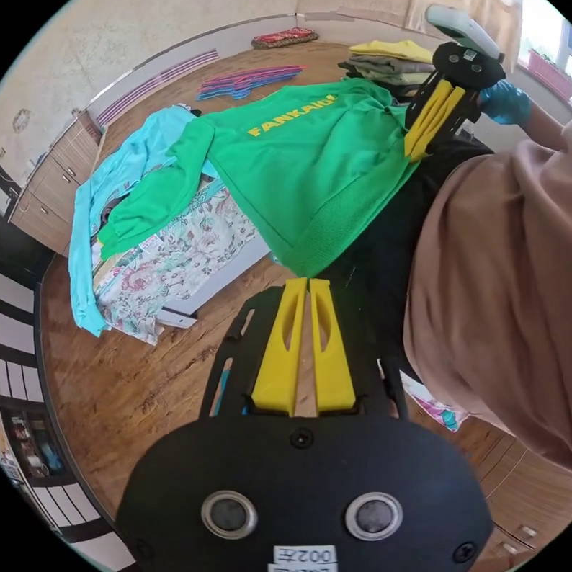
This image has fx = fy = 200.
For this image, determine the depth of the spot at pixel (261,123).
19.5 in

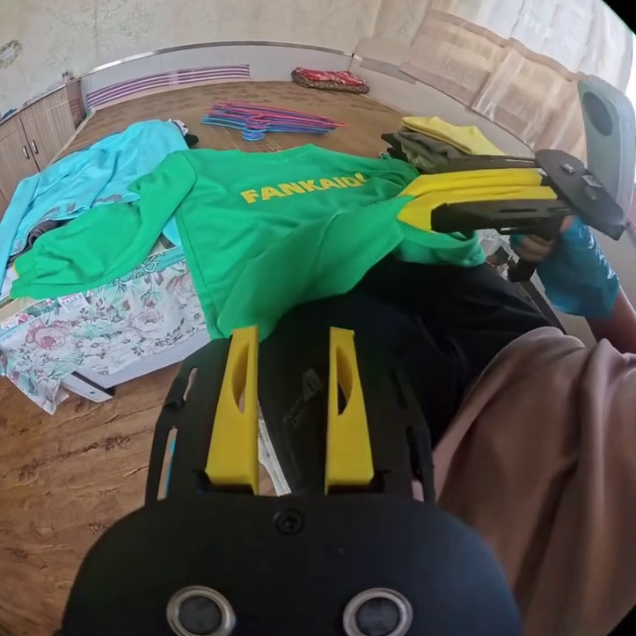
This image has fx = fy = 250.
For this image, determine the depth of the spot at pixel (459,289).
12.7 in

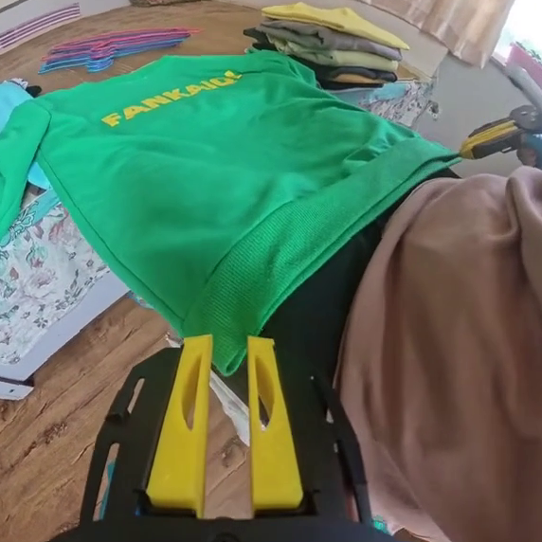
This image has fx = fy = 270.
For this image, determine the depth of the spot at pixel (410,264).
7.4 in

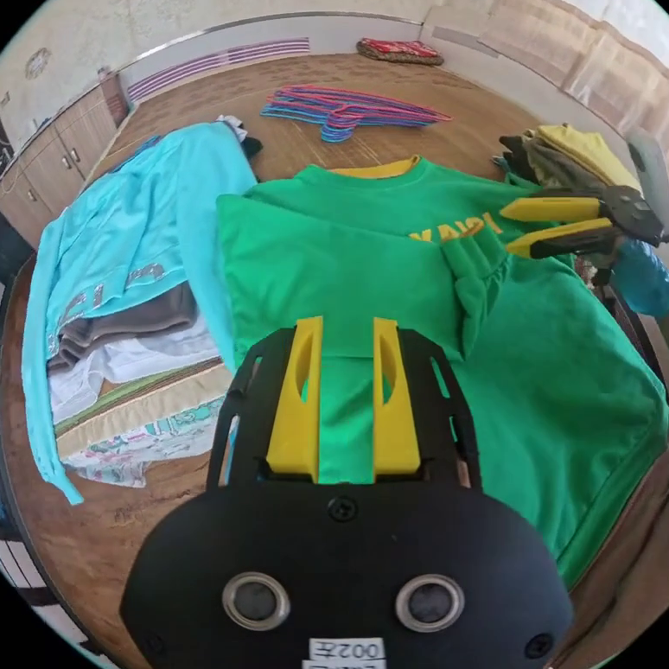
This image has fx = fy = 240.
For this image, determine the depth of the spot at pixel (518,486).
7.4 in

